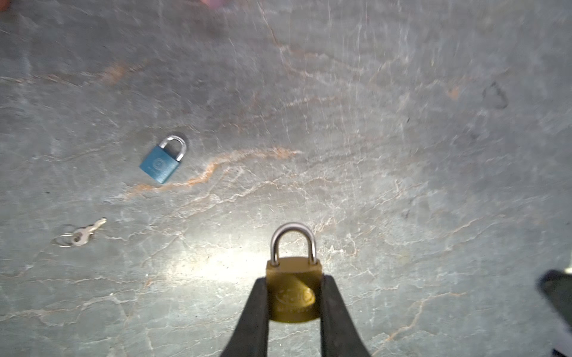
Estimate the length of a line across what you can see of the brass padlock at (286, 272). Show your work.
Real span ≈ 2.4 cm
Edge pixels: (266, 272), (322, 272)
Apparent span = 322 − 266 = 56 px
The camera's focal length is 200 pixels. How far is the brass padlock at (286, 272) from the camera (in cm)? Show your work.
Depth = focal length × real span ÷ apparent span = 200 × 2.4 ÷ 56 = 8.6 cm
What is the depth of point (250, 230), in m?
0.218
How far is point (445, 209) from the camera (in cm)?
27.5
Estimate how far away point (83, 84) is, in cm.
17.6
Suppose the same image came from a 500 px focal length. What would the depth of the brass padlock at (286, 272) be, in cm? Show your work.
Depth = focal length × real span ÷ apparent span = 500 × 2.4 ÷ 56 = 21.4 cm
